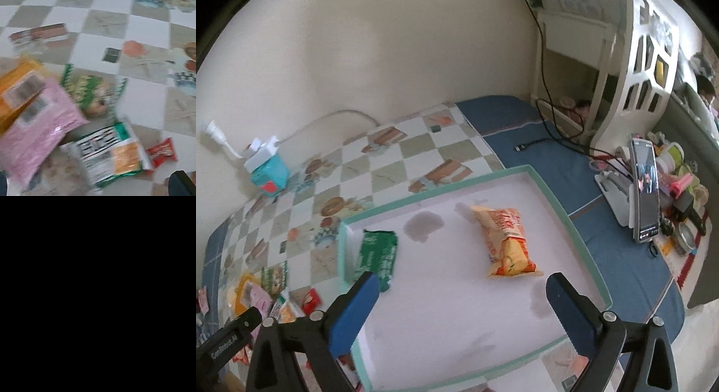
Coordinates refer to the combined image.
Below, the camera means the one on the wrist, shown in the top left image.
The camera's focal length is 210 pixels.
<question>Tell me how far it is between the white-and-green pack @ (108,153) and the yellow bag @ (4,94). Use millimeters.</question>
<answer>127 mm.</answer>
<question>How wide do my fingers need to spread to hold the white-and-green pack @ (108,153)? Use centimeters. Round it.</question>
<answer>6 cm.</answer>
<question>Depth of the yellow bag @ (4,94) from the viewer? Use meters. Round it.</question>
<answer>0.22 m.</answer>
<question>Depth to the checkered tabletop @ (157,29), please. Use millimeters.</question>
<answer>297 mm.</answer>
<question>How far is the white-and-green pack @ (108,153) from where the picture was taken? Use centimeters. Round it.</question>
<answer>20 cm.</answer>
